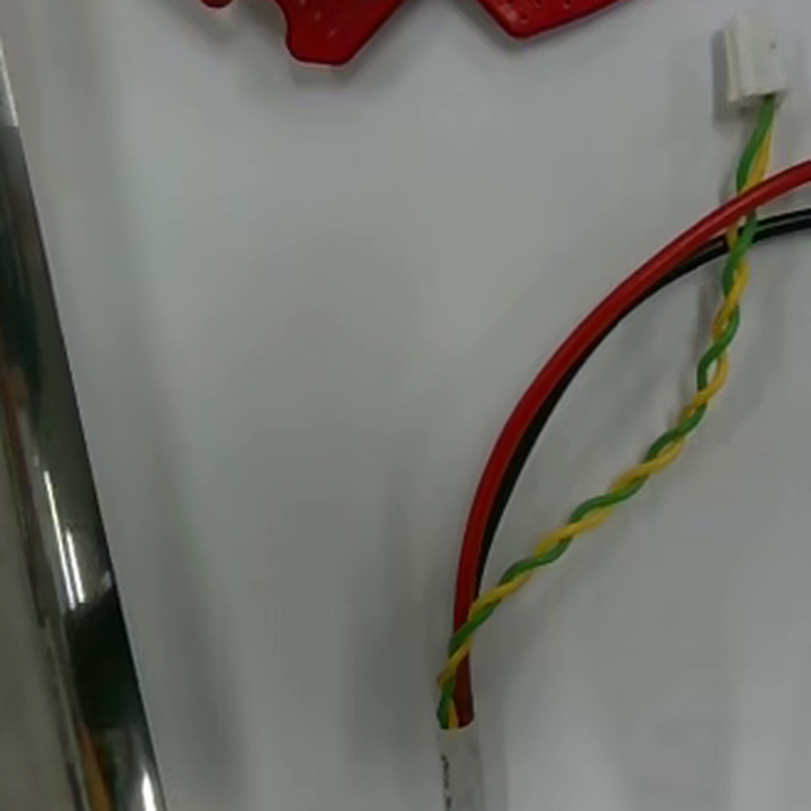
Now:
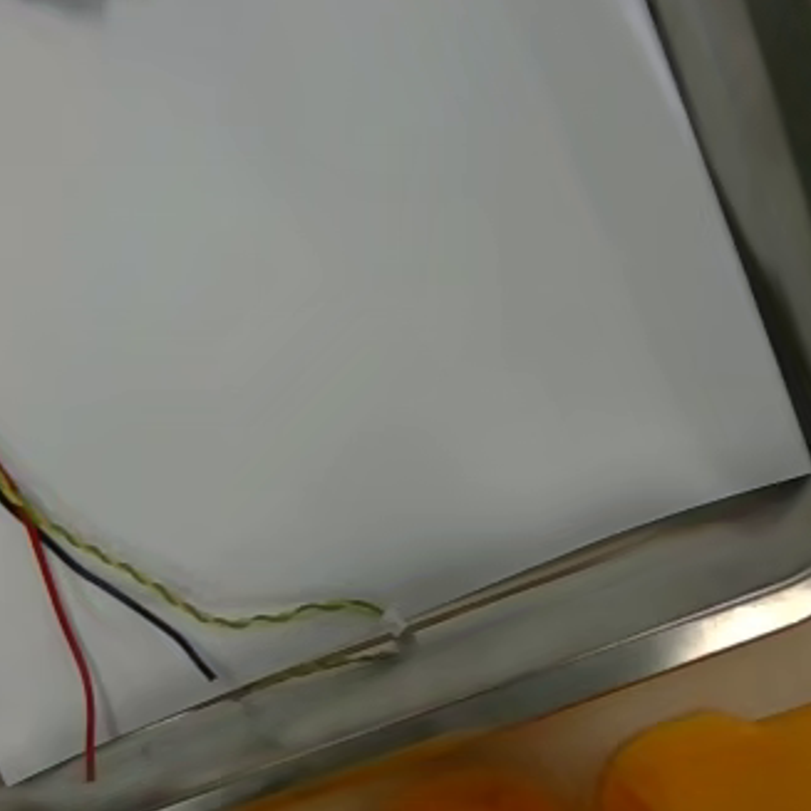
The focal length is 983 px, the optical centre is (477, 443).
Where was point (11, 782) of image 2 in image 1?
out of view
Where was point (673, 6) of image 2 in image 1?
out of view
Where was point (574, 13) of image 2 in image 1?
out of view
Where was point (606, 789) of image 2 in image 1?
out of view
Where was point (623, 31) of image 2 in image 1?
out of view
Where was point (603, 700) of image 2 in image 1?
out of view
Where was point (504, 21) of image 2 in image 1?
out of view
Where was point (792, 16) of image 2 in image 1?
out of view
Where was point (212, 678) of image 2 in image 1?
out of view
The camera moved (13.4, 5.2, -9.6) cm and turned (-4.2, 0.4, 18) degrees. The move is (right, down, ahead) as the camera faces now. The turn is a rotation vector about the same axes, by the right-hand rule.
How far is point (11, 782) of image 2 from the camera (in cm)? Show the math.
In image 1: out of view, so can't triangulate
Estimated depth ≈ 24.4 cm
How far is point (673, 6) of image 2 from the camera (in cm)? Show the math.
In image 1: out of view, so can't triangulate
Estimated depth ≈ 19.1 cm
